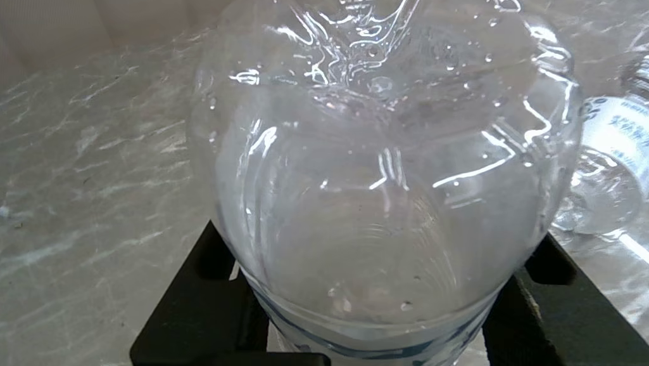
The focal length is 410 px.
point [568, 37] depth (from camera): 38.9 cm.
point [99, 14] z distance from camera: 34.4 cm.
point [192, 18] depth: 39.3 cm.
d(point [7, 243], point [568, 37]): 48.1 cm.
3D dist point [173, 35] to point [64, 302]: 25.7 cm.
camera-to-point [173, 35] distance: 38.3 cm.
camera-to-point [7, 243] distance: 24.5 cm.
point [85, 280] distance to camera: 23.0 cm.
